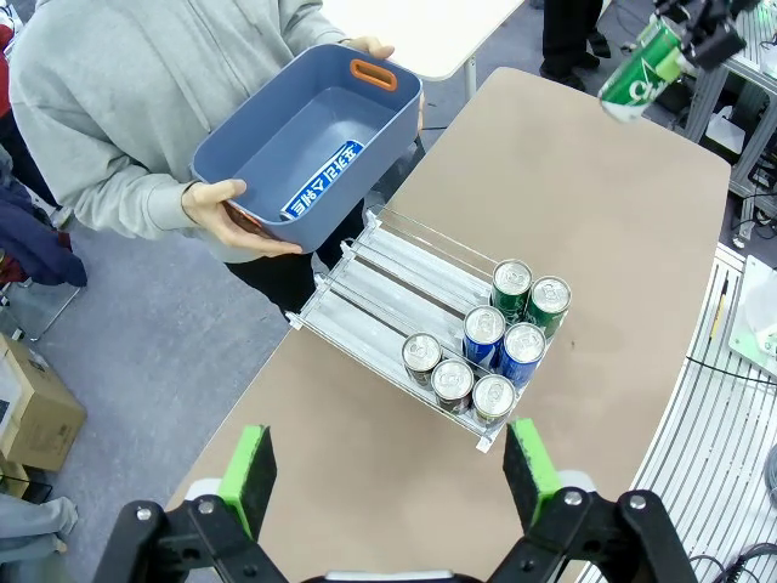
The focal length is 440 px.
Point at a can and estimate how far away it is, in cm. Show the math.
Pixel: (486, 352)
Edge pixels: (464, 329), (499, 341)
Apparent size = sqrt((499 - 464)**2 + (341 - 329)**2) = 37 px
Actual size ~ 4.5 cm
Distance from the camera = focal length * actual size / apparent size = 440 * 4.5 / 37 = 53.5 cm
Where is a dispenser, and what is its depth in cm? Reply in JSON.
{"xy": [401, 287], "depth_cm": 72.1}
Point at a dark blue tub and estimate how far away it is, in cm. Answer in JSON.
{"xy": [305, 140], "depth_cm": 62.7}
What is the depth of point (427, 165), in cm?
82.5
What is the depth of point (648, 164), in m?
0.750
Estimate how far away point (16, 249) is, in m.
1.536
